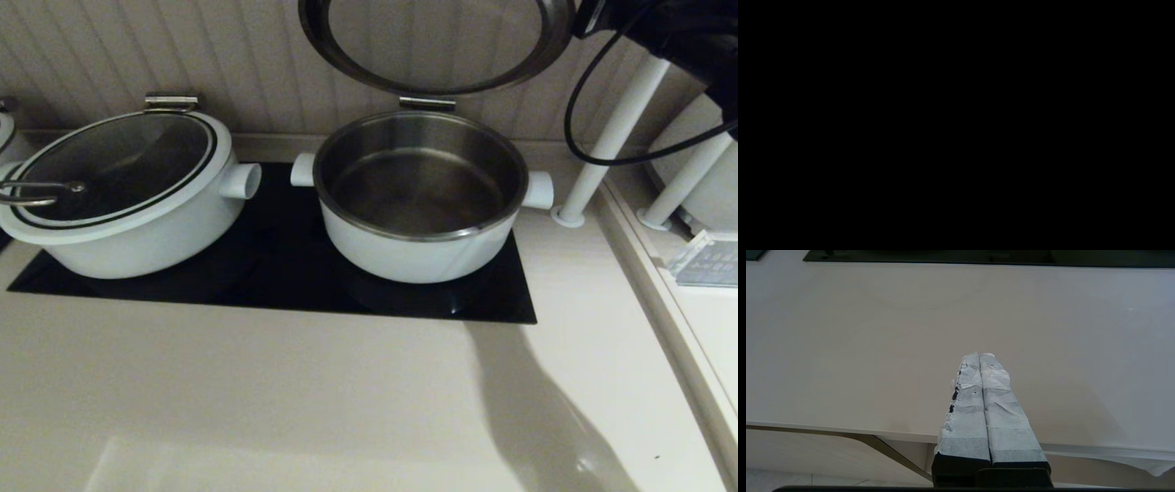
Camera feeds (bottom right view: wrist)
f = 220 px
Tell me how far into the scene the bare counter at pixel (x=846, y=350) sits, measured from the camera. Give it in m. 0.283 m
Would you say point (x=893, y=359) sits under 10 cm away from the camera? No
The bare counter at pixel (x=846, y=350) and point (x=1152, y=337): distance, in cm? 39.8 cm
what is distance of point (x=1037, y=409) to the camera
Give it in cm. 23.5 cm
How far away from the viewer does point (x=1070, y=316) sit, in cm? 30.0 cm
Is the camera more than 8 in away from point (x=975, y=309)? Yes
